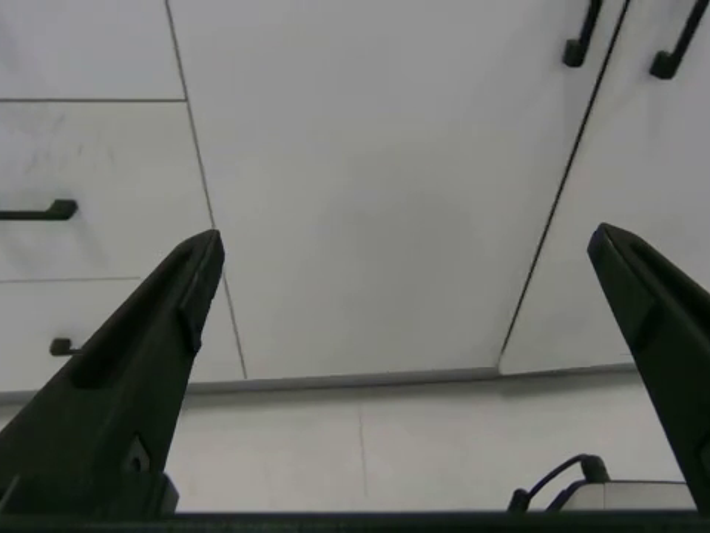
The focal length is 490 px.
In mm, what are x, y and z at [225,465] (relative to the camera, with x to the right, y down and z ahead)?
(-194, 298, 729)

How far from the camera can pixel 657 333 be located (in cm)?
10.0

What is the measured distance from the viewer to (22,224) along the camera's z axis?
528 mm

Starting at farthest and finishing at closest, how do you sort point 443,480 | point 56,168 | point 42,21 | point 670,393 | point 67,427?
point 443,480 > point 56,168 > point 42,21 > point 670,393 > point 67,427

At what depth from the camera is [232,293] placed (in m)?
0.602

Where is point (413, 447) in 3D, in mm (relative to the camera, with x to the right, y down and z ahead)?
(91, 284, 753)

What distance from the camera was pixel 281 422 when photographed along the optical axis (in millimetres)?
774

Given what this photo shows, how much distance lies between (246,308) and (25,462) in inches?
21.97

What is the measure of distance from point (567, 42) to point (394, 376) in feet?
1.824

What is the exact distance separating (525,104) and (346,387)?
0.534 meters

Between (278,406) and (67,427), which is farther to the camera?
(278,406)

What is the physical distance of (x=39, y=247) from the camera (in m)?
0.548

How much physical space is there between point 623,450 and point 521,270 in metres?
0.399

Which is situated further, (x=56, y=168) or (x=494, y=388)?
(x=494, y=388)

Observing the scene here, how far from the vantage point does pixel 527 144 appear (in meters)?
0.488

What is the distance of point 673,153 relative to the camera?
50.7 centimetres

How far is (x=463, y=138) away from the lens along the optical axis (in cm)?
48.1

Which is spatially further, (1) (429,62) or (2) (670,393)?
(1) (429,62)

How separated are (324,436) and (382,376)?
0.131 meters

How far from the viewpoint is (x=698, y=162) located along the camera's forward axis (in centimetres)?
51.7

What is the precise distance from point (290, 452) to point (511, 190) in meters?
0.506

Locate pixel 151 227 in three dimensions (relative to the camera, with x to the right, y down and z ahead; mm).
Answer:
(-221, -42, 536)

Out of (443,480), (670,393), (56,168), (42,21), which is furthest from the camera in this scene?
(443,480)
